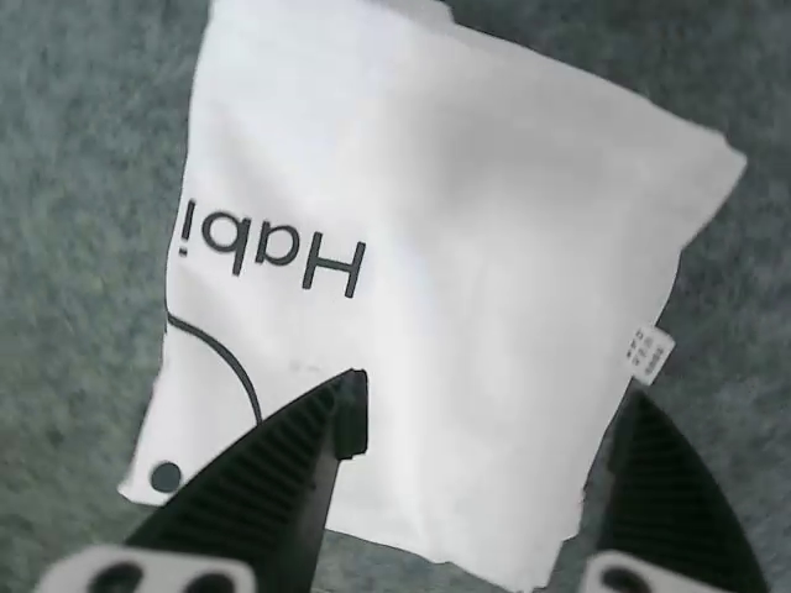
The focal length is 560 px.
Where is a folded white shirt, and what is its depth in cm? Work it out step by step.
Position in the image: (470, 248)
Edge pixels: (371, 539), (489, 36)
Apparent size = sqrt((489 - 371)^2 + (539 - 36)^2) = 517 px
Actual size ≈ 18.1 cm
Depth = focal length * actual size / apparent size = 560 * 18.1 / 517 = 19.6 cm
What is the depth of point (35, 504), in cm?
21.6
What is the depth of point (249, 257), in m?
0.187
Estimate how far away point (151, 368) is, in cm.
19.9
